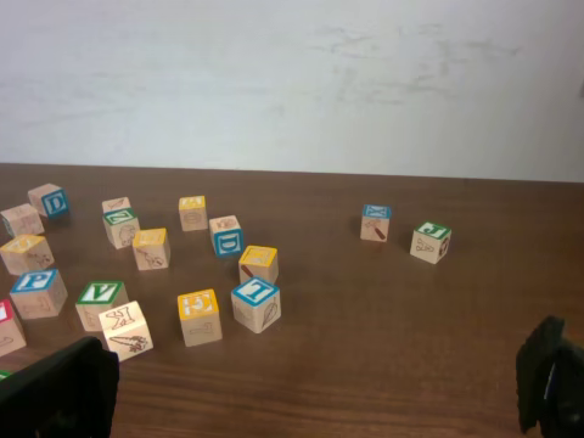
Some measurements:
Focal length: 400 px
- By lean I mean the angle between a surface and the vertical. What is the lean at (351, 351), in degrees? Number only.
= 90
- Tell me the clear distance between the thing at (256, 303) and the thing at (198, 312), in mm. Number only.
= 13
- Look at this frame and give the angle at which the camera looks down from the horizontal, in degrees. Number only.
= 29
